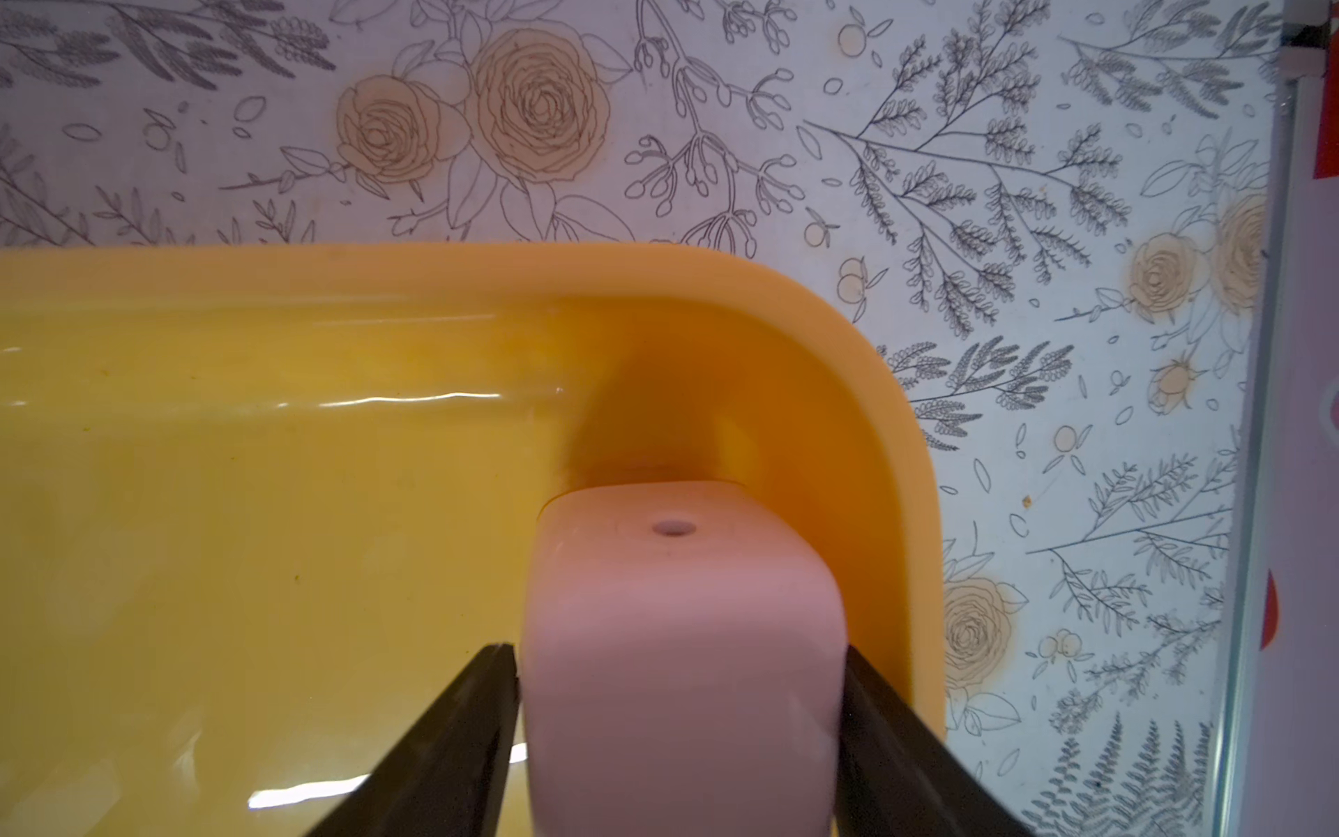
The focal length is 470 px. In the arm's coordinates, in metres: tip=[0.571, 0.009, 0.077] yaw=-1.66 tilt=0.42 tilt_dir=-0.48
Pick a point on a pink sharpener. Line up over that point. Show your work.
Pink sharpener: pixel (681, 580)
Going straight down, the gripper lands at: (664, 678)
Error right in the picture ≈ 0.000 m
Error up in the picture ≈ 0.027 m
Picture right, in the arm's axes = (cos(yaw), sin(yaw)) = (cos(-1.66), sin(-1.66)) = (-0.089, -0.996)
Picture up, in the arm's axes = (-sin(yaw), cos(yaw)) = (0.996, -0.089)
Move = error right × picture right + error up × picture up = 0.000 × (-0.089, -0.996) + 0.027 × (0.996, -0.089) = (0.027, -0.002) m
Goal = tip + move = (0.571, 0.009) + (0.027, -0.002) = (0.598, 0.007) m
Distance to move = √(0.027² + (-0.002)²) = 0.027 m
Already lined up (within 0.02 m)? 0.027 ≥ 0.02, so no
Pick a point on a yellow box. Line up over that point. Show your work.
Yellow box: pixel (434, 266)
Going straight down, the gripper lands at: (664, 678)
Error right in the picture ≈ -0.038 m
Error up in the picture ≈ 0.072 m
Picture right, in the arm's axes = (cos(yaw), sin(yaw)) = (cos(-1.66), sin(-1.66)) = (-0.089, -0.996)
Picture up, in the arm's axes = (-sin(yaw), cos(yaw)) = (0.996, -0.089)
Move = error right × picture right + error up × picture up = -0.038 × (-0.089, -0.996) + 0.072 × (0.996, -0.089) = (0.075, 0.031) m
Goal = tip + move = (0.571, 0.009) + (0.075, 0.031) = (0.646, 0.040) m
Distance to move = √(0.075² + 0.031²) = 0.081 m
Already lined up (within 0.02 m)? 0.081 ≥ 0.02, so no
